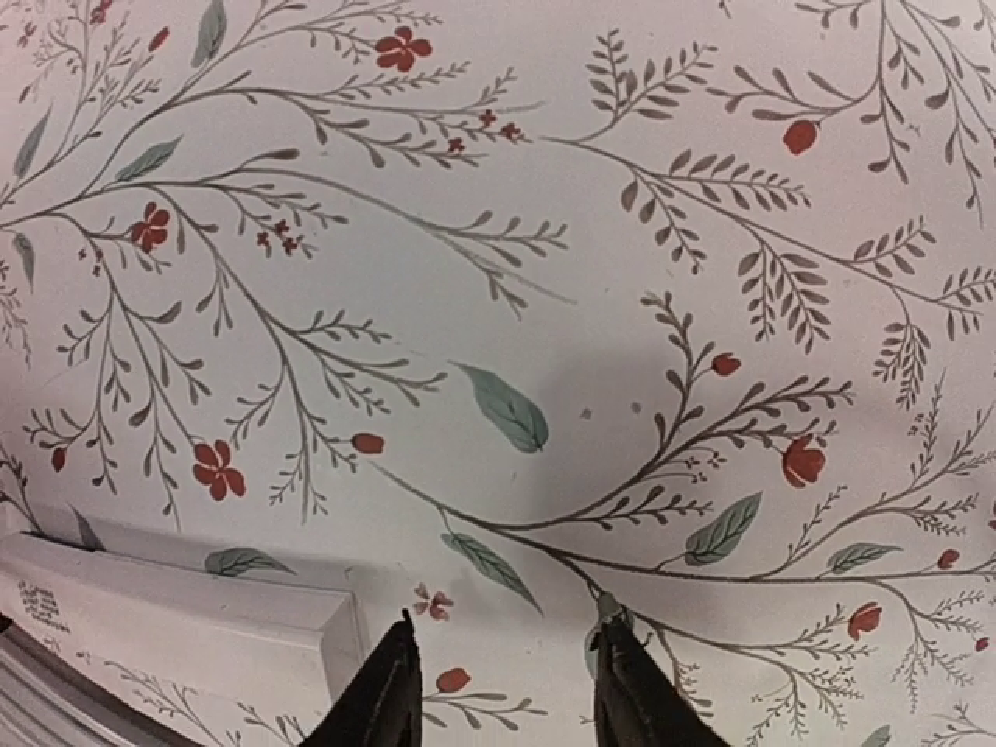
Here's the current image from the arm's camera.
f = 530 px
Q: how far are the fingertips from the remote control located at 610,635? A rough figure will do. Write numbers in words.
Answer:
two centimetres
